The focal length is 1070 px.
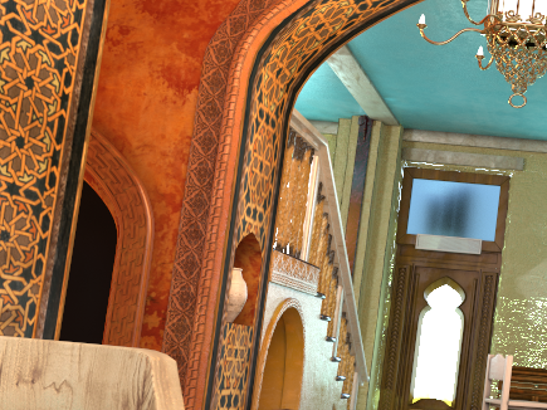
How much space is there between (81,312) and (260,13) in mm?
2579

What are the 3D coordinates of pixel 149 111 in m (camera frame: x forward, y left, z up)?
(7.71, 0.79, 0.61)

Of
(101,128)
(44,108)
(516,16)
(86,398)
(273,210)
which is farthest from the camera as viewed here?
(273,210)

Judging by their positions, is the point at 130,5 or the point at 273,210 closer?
the point at 130,5

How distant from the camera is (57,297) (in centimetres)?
534

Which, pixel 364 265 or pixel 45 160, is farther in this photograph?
pixel 364 265

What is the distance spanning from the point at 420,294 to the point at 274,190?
7.06 m

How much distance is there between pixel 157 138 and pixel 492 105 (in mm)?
6459

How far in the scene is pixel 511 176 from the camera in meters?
14.8

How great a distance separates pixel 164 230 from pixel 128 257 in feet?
0.91

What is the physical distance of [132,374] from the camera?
159 cm

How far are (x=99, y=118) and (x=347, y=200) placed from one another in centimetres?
724

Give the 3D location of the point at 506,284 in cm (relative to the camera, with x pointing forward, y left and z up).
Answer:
(1451, -314, -108)

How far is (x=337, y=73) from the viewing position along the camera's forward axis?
499 inches

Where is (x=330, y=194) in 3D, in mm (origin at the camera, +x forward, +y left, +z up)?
(10345, -530, 101)

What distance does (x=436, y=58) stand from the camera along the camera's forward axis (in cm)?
1154

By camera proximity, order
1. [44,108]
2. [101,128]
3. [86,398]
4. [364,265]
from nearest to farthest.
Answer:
[86,398] → [44,108] → [101,128] → [364,265]

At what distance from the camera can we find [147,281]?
24.7 feet

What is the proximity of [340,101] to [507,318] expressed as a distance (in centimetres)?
370

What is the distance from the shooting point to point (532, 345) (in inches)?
562

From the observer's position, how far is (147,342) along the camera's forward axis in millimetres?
7453

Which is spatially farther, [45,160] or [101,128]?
[101,128]

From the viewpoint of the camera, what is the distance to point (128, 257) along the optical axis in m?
7.55
